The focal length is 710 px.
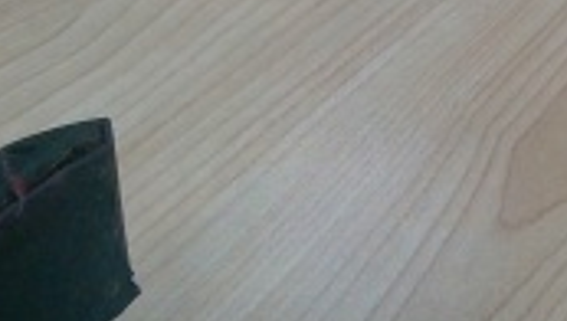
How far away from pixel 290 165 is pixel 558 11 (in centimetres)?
9.3

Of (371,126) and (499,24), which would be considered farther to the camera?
(499,24)

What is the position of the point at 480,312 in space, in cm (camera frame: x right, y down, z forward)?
(3.8, 2.9, 13.3)

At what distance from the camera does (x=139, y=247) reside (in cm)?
15.1

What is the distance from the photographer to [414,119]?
0.17m

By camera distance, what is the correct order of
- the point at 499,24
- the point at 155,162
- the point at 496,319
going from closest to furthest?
the point at 496,319
the point at 155,162
the point at 499,24

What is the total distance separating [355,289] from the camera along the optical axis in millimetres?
140

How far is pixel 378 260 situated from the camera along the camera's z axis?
14.3 centimetres

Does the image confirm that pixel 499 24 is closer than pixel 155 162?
No

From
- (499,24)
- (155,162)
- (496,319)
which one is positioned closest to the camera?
(496,319)

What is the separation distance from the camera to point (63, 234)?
0.08m

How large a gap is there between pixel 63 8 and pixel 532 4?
13.3cm

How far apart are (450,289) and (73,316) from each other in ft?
0.25

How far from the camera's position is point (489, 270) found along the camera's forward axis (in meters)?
0.14

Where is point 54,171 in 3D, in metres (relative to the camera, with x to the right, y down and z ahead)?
(-0.024, 0.001, 0.080)

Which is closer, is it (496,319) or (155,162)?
(496,319)

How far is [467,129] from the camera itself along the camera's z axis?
0.17m

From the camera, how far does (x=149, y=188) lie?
6.38 inches

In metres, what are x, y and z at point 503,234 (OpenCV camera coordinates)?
(0.046, 0.016, 0.145)

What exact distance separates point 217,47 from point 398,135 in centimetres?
5.7

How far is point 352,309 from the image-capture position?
137 millimetres

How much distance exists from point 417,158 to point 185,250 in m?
0.05
